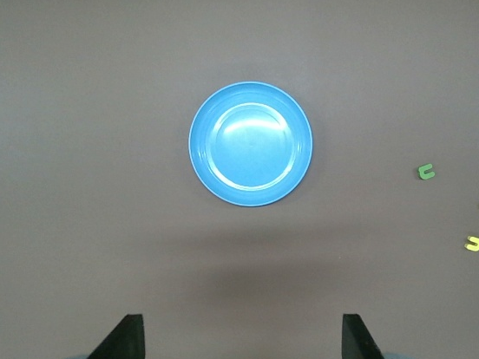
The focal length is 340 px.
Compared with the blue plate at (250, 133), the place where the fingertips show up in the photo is lower.
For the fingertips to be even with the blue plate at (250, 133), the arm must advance 40 cm.
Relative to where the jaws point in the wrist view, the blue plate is 13 cm up.
